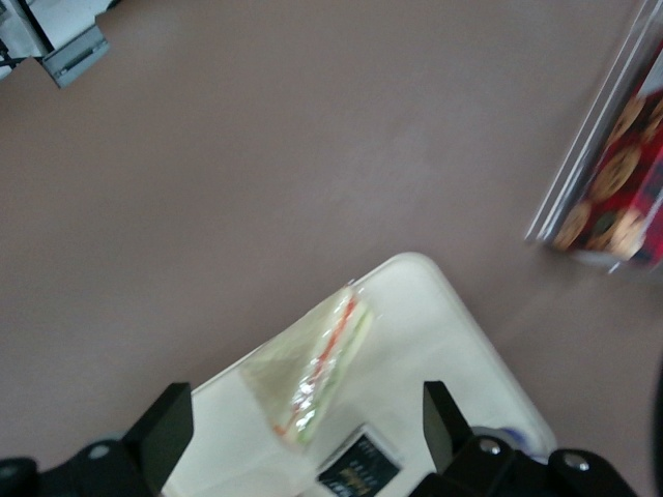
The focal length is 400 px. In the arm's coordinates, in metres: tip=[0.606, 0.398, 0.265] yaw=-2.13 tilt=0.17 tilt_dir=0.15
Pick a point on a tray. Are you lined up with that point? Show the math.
Tray: at (414, 341)
Spot straight below the gripper: (356, 299)
Gap right in the picture ≈ 0.060 m
Gap up in the picture ≈ -0.045 m
Picture right, in the arm's axes = (cos(yaw), sin(yaw)) = (cos(-2.13), sin(-2.13)) = (-0.531, -0.848)
Picture up, in the arm's axes = (-sin(yaw), cos(yaw)) = (0.848, -0.531)
Move = gap right · picture right + gap up · picture up = 0.060 · (-0.531, -0.848) + (-0.045) · (0.848, -0.531) = (-0.070, -0.027) m
Goal = tip + move = (0.606, 0.398) + (-0.070, -0.027) = (0.536, 0.371) m
Distance to move = √((-0.070)² + (-0.027)²) = 0.075 m
Lined up (within 0.02 m)? 0.075 ≥ 0.02, so no
